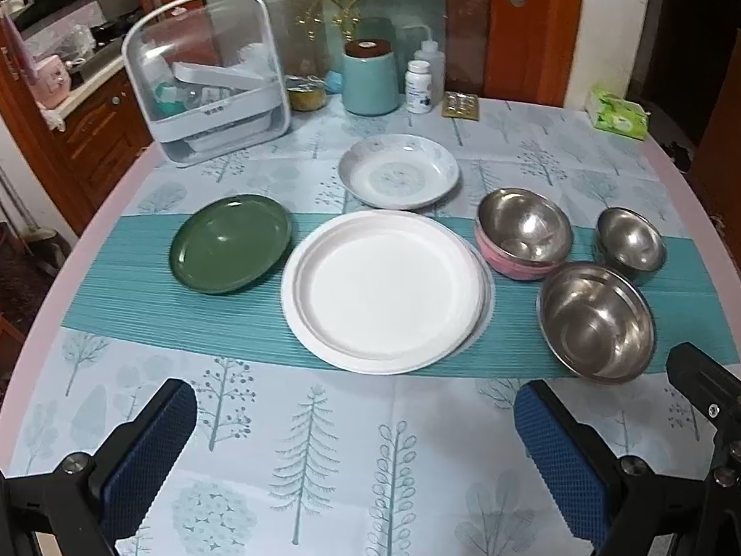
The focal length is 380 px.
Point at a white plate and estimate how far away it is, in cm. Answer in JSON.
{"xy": [383, 293], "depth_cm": 44.0}
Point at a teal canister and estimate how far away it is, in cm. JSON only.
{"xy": [369, 59], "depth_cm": 59.8}
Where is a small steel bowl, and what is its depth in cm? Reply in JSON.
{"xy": [629, 245], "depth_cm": 40.5}
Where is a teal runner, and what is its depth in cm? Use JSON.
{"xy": [130, 295], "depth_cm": 47.0}
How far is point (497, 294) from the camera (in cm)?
42.4
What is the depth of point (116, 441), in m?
0.07
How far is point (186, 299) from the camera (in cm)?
45.7
